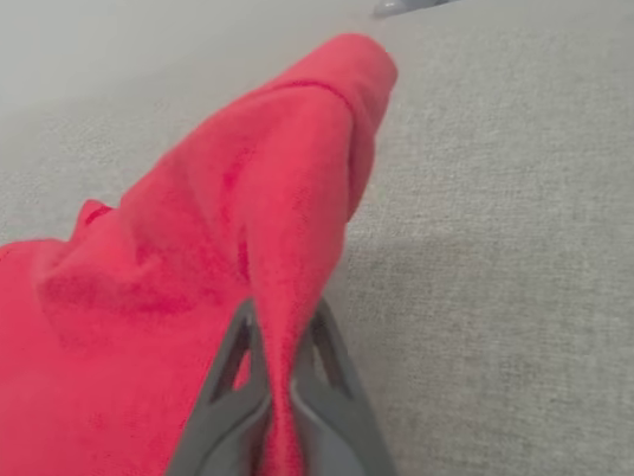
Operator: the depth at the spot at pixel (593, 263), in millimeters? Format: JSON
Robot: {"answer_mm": 170}
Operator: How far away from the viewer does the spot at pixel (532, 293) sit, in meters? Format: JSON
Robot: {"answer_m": 0.17}
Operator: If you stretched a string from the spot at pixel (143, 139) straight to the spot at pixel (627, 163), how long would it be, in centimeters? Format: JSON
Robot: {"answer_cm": 26}
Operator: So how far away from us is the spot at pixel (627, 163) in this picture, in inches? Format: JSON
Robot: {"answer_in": 8}
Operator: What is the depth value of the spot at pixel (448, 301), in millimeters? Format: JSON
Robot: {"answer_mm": 179}
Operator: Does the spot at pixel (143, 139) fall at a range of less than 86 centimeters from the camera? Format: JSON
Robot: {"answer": true}
